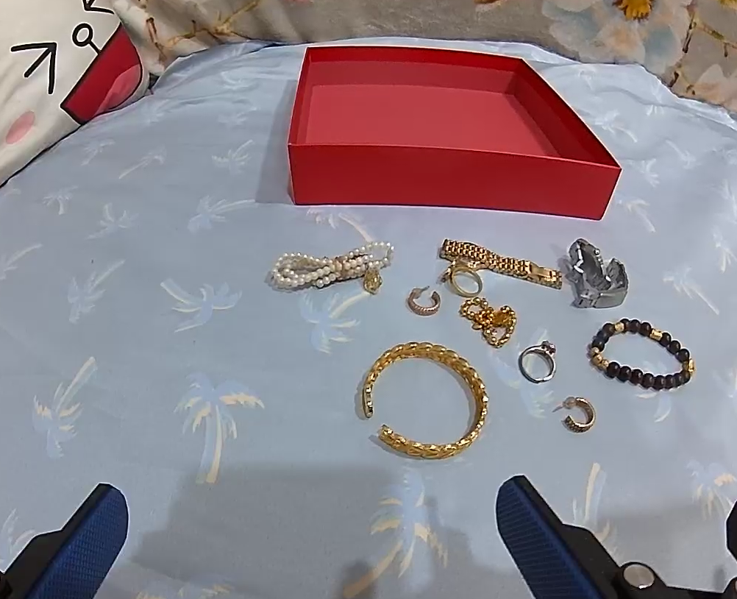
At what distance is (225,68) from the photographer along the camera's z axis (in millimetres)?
485

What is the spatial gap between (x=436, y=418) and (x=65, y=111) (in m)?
0.513

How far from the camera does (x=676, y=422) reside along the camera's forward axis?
0.202 metres

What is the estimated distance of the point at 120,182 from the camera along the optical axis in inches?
13.51

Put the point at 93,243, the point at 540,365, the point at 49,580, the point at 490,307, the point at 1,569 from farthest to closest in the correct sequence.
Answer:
the point at 93,243 > the point at 490,307 > the point at 540,365 > the point at 1,569 > the point at 49,580

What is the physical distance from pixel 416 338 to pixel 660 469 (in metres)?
0.149

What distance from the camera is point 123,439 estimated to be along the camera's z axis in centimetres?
18.3

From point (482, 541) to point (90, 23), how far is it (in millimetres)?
646

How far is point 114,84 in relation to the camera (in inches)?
19.04

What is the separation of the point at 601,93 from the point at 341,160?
0.389m

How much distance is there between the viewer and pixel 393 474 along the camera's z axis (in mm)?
182

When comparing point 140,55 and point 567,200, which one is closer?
point 567,200

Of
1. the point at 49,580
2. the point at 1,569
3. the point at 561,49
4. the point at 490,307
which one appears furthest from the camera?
the point at 561,49

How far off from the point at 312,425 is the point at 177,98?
0.430 m

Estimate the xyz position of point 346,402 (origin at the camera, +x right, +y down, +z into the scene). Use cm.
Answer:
(-1.0, 4.8, 20.5)

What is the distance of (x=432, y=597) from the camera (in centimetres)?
14.6

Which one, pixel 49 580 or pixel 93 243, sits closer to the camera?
pixel 49 580

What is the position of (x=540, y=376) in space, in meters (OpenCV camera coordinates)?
(0.090, 0.037, 0.220)

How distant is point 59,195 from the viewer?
0.336 meters

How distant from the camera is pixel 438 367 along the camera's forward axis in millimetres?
222

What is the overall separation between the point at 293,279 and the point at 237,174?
142mm

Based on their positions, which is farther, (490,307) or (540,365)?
(490,307)

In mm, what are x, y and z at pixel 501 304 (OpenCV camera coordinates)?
(77, 2, 255)
